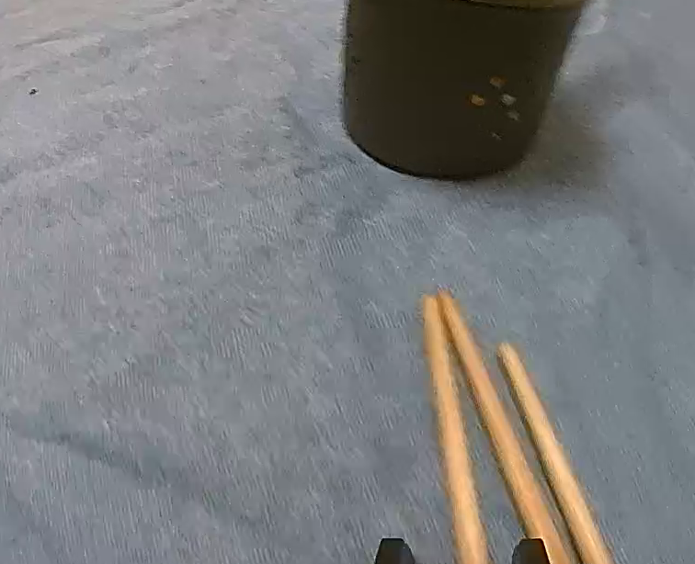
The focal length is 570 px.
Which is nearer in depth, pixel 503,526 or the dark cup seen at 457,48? Pixel 503,526.
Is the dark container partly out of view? Yes, its top is cut off
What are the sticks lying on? A cloth
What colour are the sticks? The sticks are a light brown wood colour.
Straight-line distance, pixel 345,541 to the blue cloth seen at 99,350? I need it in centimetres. 8.9 centimeters.
